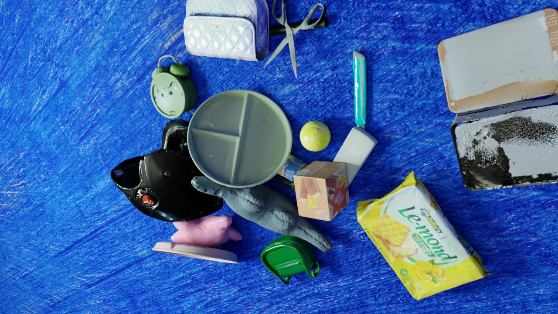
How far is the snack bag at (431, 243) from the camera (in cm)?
80.9
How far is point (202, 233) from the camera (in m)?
1.04
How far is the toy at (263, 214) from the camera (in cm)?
92.9
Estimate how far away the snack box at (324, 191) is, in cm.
84.5
